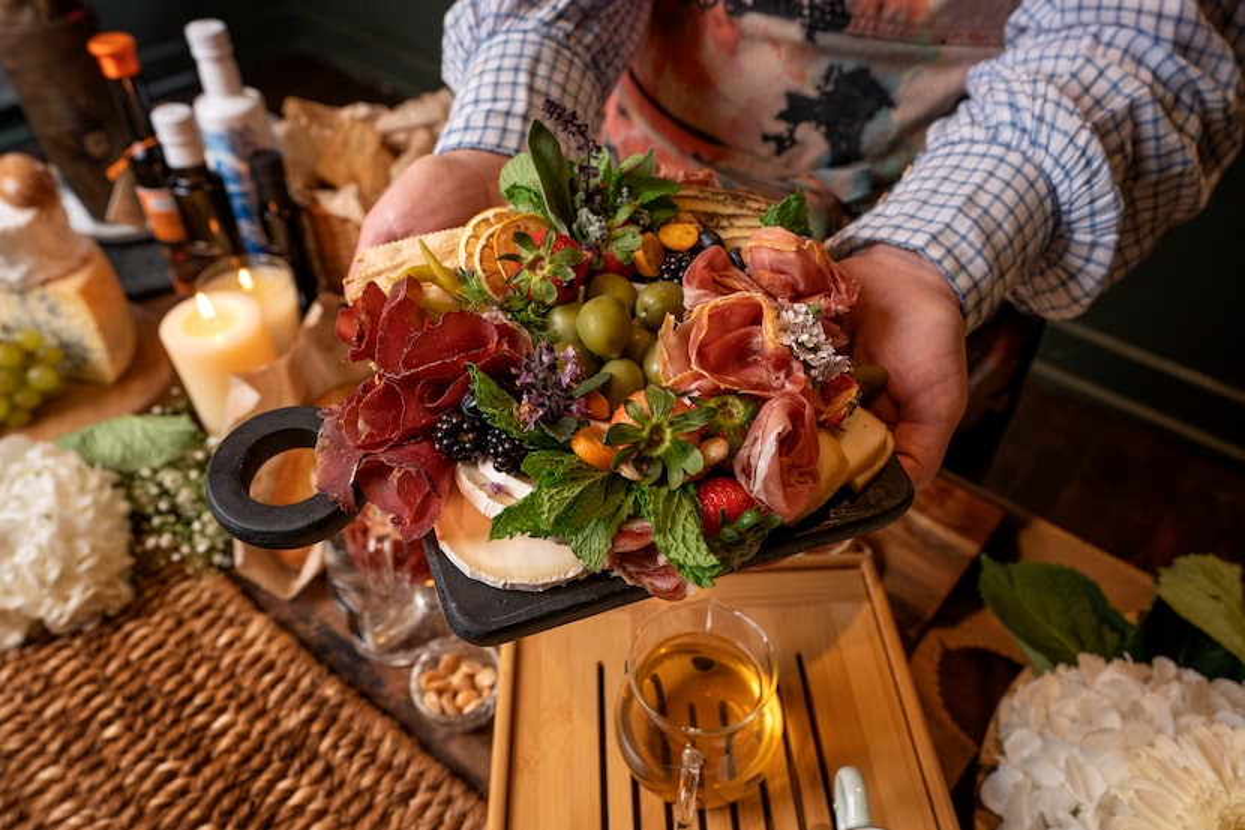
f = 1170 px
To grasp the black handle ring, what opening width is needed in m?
0.069
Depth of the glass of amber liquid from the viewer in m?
0.699
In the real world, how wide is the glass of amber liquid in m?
0.096
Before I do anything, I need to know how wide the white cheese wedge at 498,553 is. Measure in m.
0.071
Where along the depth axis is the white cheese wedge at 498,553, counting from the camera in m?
0.590
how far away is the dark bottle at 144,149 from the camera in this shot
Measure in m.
1.061
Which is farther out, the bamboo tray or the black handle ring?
bamboo tray
